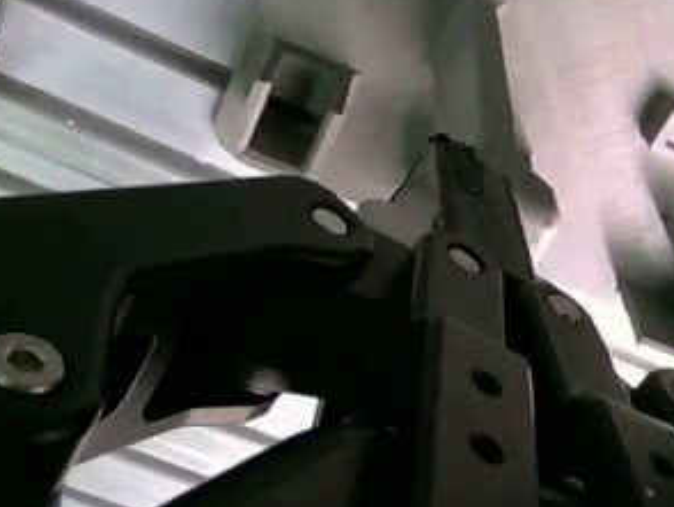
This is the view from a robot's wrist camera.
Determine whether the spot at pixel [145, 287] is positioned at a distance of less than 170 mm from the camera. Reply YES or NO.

YES

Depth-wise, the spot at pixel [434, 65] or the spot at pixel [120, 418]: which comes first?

spot at pixel [120, 418]

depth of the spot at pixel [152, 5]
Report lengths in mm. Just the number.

323

